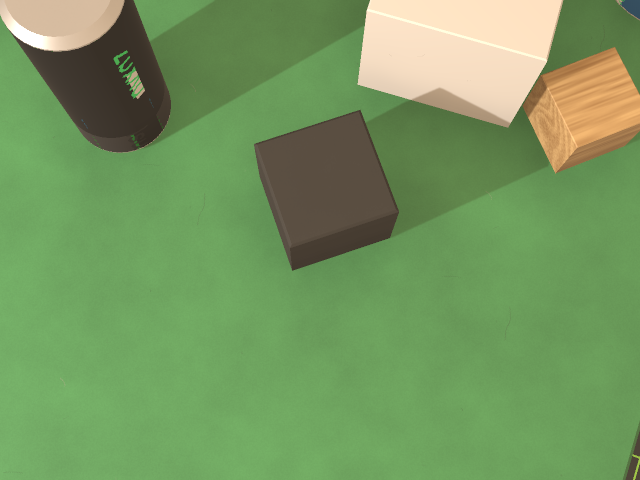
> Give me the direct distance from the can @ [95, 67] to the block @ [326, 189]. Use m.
About 0.120 metres.
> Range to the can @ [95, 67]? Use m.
About 0.389 metres.
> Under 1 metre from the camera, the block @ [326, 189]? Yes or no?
Yes.
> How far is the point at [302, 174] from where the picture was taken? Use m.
About 0.435 metres.
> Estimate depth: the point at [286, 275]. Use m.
About 0.479 metres.
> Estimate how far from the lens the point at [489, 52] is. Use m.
About 0.424 metres.
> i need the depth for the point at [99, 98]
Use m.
About 0.418 metres.
